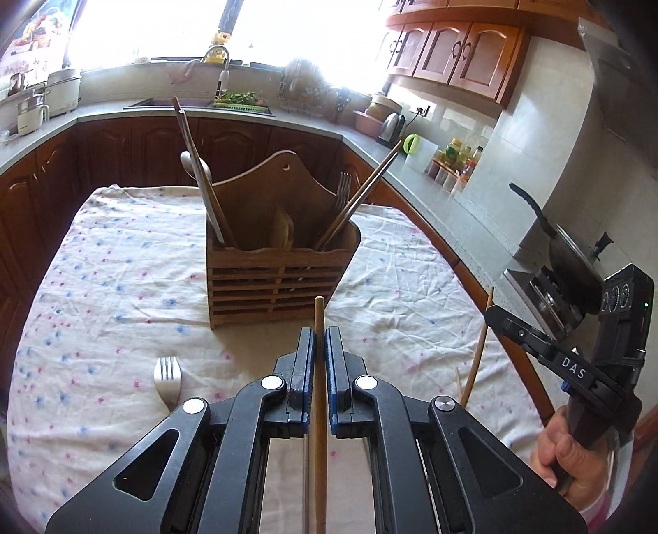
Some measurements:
For this image, determine the depth of point [255, 229].
[1] 53.2 centimetres
[2] 109.0 centimetres
[3] 223.6 centimetres
[4] 25.9 centimetres
[4]
What distance is point [127, 311] from the camera at?
[1] 34.1 centimetres
[2] 23.8 centimetres
[2]
Camera distance of point [135, 298]?
[1] 25.5 centimetres
[2] 17.1 centimetres
[1]
In this picture, how far from the camera is point [327, 245]?
[1] 12.3 centimetres
[2] 8.2 centimetres
[3] 27.0 centimetres
[4] 18.2 centimetres
[3]
the depth at point [337, 83]?
[1] 232.2 centimetres
[2] 130.4 centimetres
[2]
